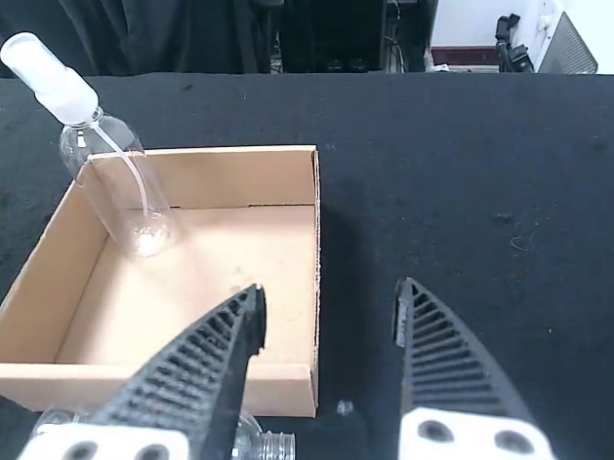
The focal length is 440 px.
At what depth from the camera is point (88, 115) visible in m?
0.212

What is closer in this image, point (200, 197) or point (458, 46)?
point (200, 197)

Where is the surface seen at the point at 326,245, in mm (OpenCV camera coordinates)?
(12, 10, 278)

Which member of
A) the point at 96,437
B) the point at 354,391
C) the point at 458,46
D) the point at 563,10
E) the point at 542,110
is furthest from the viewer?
the point at 458,46

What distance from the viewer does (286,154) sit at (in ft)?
0.868

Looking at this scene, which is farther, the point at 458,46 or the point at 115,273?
the point at 458,46

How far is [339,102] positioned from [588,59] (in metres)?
0.597

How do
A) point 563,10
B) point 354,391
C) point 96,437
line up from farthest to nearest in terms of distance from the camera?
point 563,10
point 354,391
point 96,437

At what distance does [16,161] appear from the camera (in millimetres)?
345

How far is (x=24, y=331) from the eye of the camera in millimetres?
222

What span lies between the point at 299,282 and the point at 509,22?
3.604 feet

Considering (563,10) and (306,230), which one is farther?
(563,10)

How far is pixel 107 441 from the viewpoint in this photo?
72 millimetres

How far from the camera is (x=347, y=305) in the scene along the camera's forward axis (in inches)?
9.89

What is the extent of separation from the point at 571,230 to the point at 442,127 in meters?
0.118

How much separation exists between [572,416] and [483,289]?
0.239 feet

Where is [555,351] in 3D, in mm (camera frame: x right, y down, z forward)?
(127, 62, 229)

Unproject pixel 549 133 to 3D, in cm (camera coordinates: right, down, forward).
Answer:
(17.8, -7.2, 33.0)

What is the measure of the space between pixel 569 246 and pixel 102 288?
282 millimetres

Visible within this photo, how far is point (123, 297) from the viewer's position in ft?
0.861

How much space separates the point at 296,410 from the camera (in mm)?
208

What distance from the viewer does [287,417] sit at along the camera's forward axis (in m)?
0.215

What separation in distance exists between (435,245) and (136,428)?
0.227 metres
